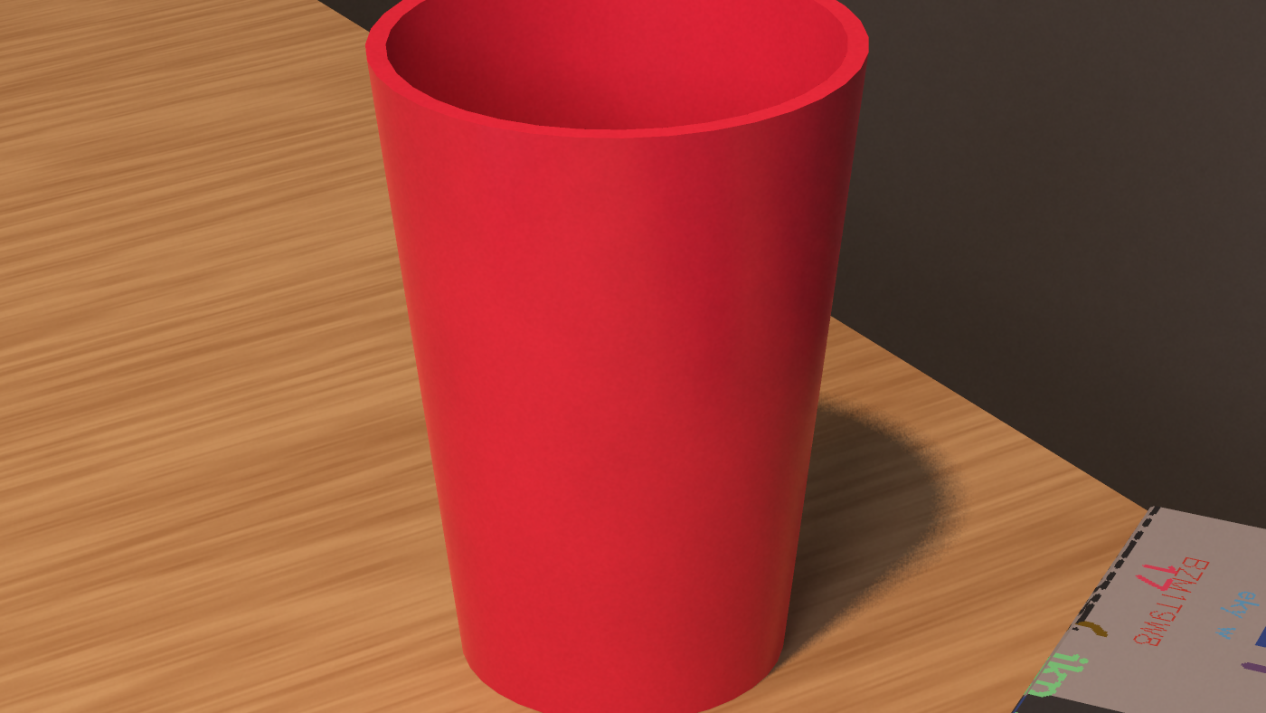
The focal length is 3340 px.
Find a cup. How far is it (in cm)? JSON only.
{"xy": [619, 322], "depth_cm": 47.3}
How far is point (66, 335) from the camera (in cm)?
63.5
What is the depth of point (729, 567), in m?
0.50
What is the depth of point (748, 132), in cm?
46.2
